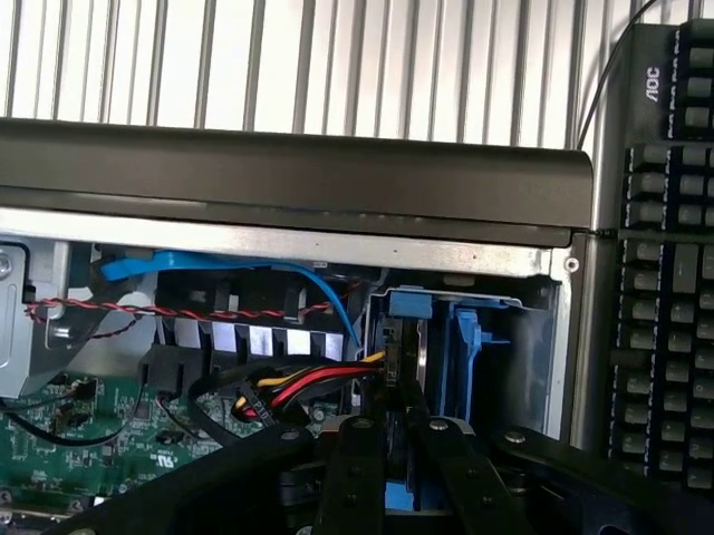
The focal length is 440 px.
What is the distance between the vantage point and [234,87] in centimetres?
35.0

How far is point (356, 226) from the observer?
158 mm

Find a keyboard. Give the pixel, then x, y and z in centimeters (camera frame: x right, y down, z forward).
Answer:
(663, 279), at (19.9, 0.5, 28.2)

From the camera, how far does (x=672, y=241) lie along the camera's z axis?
28.4 cm

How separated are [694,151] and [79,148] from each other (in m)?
0.347

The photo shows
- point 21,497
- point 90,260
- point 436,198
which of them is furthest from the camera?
point 21,497

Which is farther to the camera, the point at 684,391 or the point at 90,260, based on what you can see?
the point at 684,391

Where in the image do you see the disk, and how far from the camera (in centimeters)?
(406, 357), 17.5 centimeters

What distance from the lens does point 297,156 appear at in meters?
0.159

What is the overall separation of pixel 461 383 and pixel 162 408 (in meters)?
0.216

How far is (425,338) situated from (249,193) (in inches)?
3.57

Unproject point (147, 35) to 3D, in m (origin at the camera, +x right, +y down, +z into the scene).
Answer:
(-0.170, -0.194, 0.354)

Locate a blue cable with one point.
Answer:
[212,261]

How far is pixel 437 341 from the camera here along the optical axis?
209mm

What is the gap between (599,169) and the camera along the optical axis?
0.321 metres

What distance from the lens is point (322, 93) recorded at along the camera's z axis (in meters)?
0.345

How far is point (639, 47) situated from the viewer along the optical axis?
0.993 ft

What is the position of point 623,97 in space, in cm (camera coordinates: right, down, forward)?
(19.0, -12.5, 31.0)

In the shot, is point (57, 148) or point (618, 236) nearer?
point (57, 148)

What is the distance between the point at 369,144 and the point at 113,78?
30.2 centimetres

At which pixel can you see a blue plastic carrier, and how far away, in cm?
[464, 357], 19.5 cm
